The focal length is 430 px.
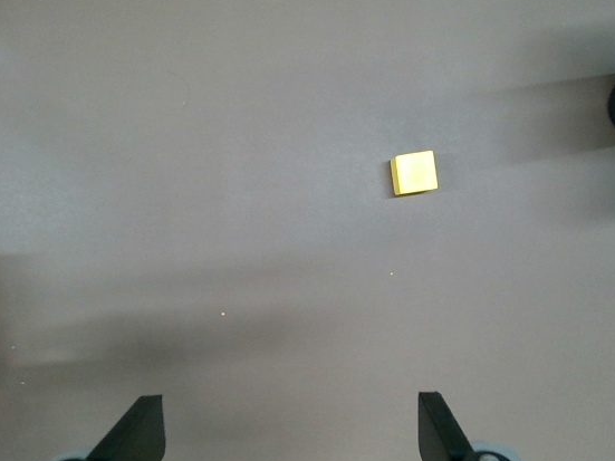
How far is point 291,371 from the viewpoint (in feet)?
2.017

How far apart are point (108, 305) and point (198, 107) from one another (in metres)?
0.307

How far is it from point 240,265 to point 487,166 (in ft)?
1.210

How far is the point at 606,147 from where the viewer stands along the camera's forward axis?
58.2 cm

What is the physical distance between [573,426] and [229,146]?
636 millimetres

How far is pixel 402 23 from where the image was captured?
58.5 centimetres

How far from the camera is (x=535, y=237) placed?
1.943ft

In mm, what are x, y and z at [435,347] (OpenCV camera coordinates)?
(183, 167, 606)

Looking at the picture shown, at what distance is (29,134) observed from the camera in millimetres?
612

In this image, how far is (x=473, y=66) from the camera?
58.4cm

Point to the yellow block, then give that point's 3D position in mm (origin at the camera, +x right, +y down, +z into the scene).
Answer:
[414, 172], at (137, -74, 551)

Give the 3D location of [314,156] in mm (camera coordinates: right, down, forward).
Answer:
(10, -101, 599)

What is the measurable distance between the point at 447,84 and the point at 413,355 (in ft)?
1.248

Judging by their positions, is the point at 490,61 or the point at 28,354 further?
the point at 28,354

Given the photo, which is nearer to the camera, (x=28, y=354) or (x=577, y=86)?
(x=577, y=86)

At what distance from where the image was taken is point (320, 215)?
0.603m

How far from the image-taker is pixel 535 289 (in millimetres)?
596
